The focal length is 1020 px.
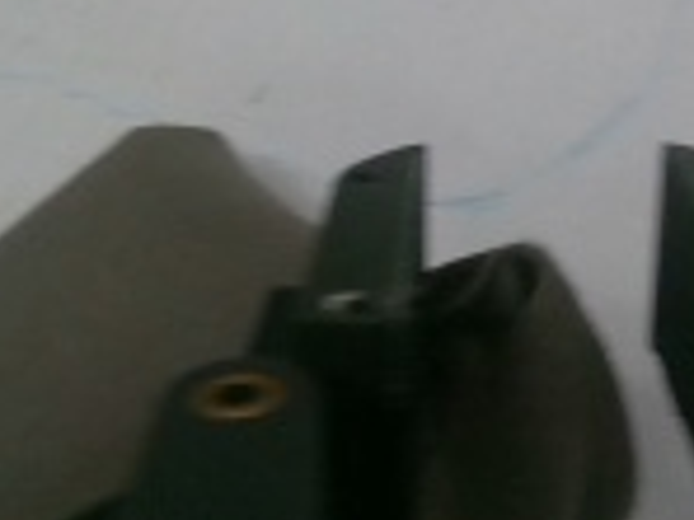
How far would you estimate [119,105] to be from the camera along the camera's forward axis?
0.733ft

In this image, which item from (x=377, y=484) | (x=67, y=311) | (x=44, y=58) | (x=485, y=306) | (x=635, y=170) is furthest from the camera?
(x=44, y=58)

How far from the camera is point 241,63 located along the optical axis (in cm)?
21.3

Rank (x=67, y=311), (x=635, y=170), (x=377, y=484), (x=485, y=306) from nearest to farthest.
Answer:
(x=377, y=484)
(x=485, y=306)
(x=635, y=170)
(x=67, y=311)

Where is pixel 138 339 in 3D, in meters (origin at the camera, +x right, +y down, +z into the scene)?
(-0.034, 0.013, 0.176)

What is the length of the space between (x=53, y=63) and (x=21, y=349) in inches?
3.43

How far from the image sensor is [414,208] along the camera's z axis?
0.094 m

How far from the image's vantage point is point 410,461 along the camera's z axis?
7.6cm

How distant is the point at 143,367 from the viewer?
171mm

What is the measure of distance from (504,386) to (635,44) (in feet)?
0.250

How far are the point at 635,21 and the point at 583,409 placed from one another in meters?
0.081

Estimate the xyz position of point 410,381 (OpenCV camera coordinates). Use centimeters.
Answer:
(0.5, 0.9, 7.6)

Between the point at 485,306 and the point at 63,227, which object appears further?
the point at 63,227

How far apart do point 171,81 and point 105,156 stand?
0.93 inches

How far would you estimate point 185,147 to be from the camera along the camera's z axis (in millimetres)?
200

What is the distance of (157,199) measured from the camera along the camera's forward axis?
195 millimetres

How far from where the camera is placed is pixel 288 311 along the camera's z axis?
0.272 ft

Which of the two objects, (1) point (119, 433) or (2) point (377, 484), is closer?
(2) point (377, 484)

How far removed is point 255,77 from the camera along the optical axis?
20.9cm

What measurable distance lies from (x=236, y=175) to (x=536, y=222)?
0.061 metres

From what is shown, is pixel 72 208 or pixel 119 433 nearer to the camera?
pixel 119 433

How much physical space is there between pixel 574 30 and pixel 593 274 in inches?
2.04

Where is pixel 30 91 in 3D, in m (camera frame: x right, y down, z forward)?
(-0.072, -0.039, 0.241)
